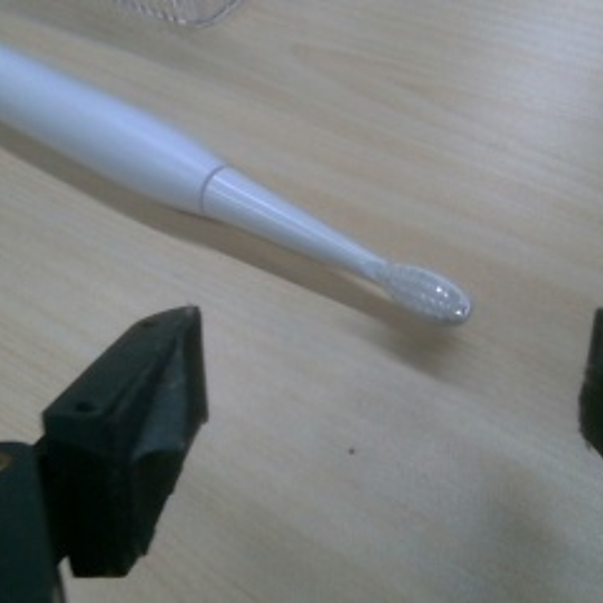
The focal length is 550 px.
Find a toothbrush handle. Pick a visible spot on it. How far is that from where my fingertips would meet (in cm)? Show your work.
Where the fingertips would meet: at (386, 333), depth ≈ 11.2 cm
Toothbrush handle: at (54, 106), depth ≈ 17.7 cm
Ahead = object depth − fingertip depth = 17.7 − 11.2 = 6.5 cm
Right of the fingertips ≈ -10.3 cm
Down from the fingertips ≈ -7.0 cm
Distance = √(ahead² + right² + down²) = √(6.5² + (-10.3)² + (-7.0)²) = 14.0 cm
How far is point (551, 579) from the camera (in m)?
0.116
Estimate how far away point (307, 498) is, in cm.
12.7
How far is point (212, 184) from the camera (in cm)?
15.8
